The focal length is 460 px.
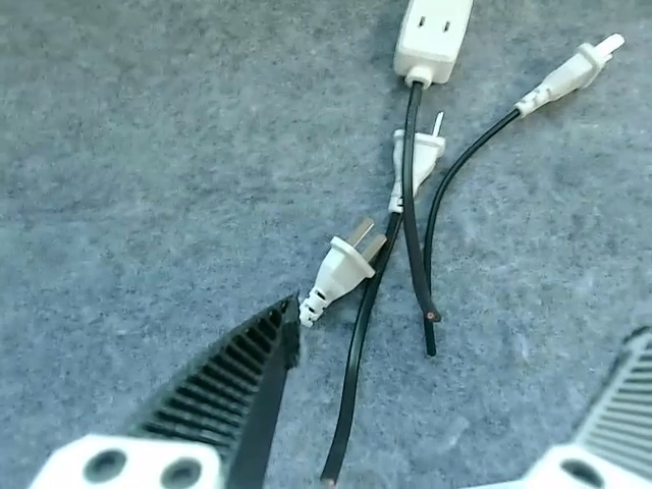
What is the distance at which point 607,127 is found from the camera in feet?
0.722

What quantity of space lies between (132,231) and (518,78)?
21.1 cm

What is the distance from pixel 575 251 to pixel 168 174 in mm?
201

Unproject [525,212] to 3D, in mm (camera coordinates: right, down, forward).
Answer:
(93, -16, 213)

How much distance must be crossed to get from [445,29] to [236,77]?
0.368ft

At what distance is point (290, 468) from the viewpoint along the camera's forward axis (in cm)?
19.4

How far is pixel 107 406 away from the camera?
0.700 feet

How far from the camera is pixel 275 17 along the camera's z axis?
10.39 inches

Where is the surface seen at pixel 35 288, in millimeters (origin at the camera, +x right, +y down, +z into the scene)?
(-148, 21, 237)

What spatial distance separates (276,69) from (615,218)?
0.184 m

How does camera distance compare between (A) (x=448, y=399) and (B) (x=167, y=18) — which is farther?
(B) (x=167, y=18)

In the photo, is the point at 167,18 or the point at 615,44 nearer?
the point at 615,44

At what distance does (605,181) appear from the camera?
0.695 ft

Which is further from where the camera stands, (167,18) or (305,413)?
(167,18)

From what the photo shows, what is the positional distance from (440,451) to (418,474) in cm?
1.3

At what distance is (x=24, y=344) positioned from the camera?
0.751 ft

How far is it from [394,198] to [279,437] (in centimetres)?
11.8

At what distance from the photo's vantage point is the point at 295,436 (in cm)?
19.8

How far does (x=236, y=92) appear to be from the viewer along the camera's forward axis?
0.830 feet

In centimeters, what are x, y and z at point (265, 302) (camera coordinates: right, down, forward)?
(-2.7, 2.6, 21.7)

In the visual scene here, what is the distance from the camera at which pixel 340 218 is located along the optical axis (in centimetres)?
22.4
